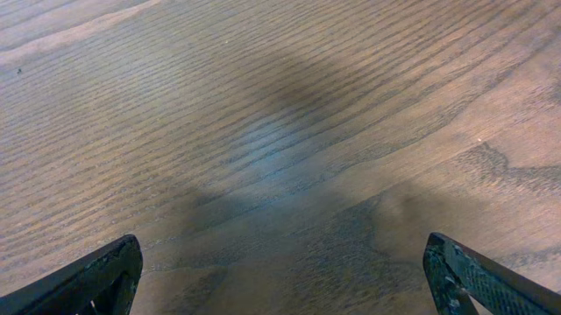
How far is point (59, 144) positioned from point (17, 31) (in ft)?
0.39

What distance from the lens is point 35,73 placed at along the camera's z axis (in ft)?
0.62

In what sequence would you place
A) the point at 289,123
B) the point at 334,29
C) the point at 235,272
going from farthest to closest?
the point at 334,29 → the point at 289,123 → the point at 235,272

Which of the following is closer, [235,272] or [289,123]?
[235,272]

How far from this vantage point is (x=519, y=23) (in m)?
0.16

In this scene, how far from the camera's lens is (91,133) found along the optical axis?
162 mm

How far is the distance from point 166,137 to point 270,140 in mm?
57

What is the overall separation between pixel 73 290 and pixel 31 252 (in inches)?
4.05

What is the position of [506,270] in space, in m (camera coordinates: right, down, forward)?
(0.055, 0.028, 0.068)

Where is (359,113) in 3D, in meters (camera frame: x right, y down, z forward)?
(0.042, -0.022, 0.147)

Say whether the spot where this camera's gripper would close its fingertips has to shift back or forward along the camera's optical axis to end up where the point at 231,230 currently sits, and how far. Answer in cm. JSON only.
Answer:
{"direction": "forward", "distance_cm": 3.5}

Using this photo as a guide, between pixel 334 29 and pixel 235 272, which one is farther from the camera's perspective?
pixel 334 29

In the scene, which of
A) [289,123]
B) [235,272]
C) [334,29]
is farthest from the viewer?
[334,29]

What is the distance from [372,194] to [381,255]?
0.086ft

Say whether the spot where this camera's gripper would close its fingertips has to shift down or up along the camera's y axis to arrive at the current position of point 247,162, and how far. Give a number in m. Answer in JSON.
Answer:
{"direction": "up", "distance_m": 0.032}

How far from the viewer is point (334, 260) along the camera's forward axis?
12.0 cm

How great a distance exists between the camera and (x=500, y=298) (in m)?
0.06

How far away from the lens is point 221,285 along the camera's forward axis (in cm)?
12.1

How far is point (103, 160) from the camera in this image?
15.4 centimetres

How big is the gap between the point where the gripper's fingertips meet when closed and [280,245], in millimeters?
30

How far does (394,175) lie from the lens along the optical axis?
13.2 centimetres

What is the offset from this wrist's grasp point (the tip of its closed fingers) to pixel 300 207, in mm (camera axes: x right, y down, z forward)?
(10, -11, 36)

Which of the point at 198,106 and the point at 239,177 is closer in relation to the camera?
the point at 239,177

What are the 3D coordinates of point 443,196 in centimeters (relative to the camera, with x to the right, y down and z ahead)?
(7.3, 1.8, 12.5)

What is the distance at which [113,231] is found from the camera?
0.448ft

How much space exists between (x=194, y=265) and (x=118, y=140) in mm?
84

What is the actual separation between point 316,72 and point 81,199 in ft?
0.47
